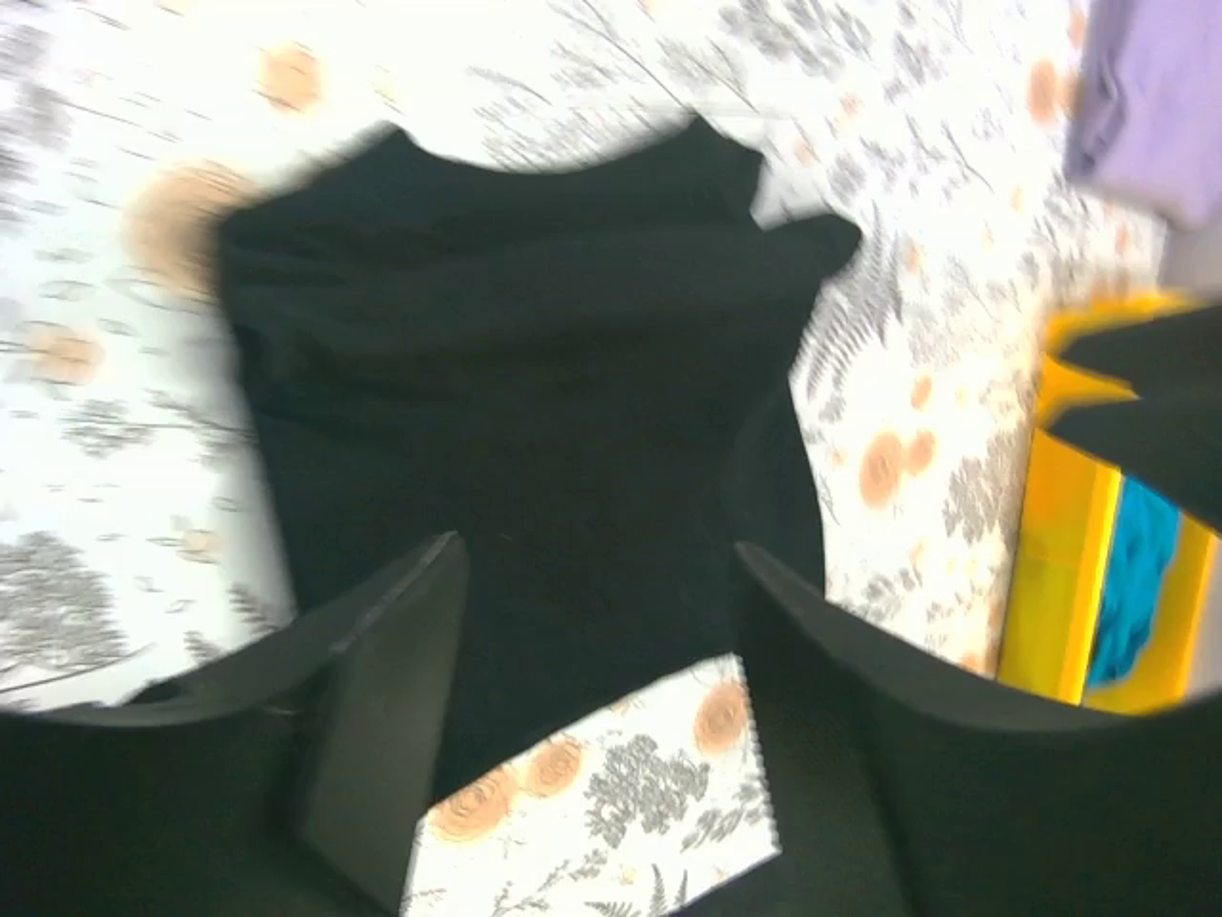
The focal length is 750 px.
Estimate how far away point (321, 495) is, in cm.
24.6
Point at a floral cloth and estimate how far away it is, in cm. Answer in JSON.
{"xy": [909, 115], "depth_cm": 39.6}
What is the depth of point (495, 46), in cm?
25.9
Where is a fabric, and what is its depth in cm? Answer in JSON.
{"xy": [1142, 142], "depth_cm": 49.9}
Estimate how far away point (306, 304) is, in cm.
23.2
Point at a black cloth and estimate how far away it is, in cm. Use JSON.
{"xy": [531, 363], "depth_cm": 26.6}
